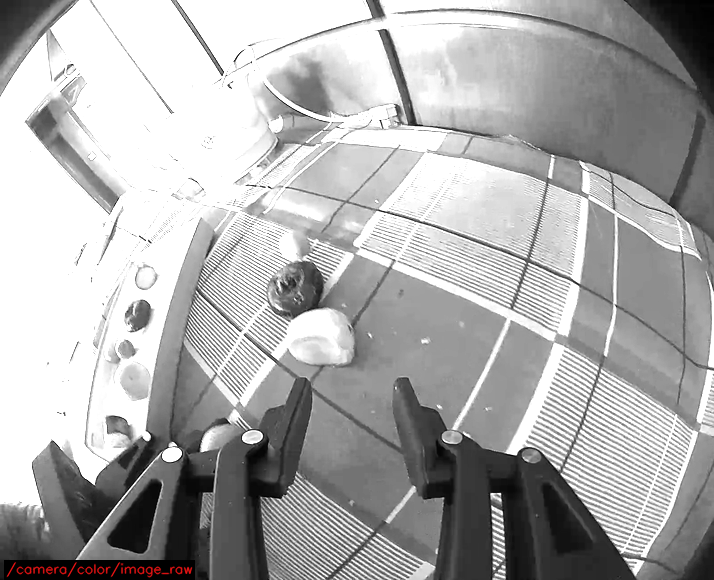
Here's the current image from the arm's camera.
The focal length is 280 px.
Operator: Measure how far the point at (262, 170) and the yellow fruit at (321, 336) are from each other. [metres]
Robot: They're about 0.316 metres apart.
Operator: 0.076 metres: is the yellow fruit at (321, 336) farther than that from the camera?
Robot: yes
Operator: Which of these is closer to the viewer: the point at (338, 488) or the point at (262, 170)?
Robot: Should be the point at (338, 488).
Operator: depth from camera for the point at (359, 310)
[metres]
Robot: It's about 0.196 metres away.
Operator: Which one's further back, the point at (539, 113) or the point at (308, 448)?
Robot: Looks like the point at (539, 113).
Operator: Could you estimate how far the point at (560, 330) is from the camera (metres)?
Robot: Depth: 0.140 metres.
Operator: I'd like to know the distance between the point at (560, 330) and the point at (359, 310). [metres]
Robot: Just about 0.142 metres.
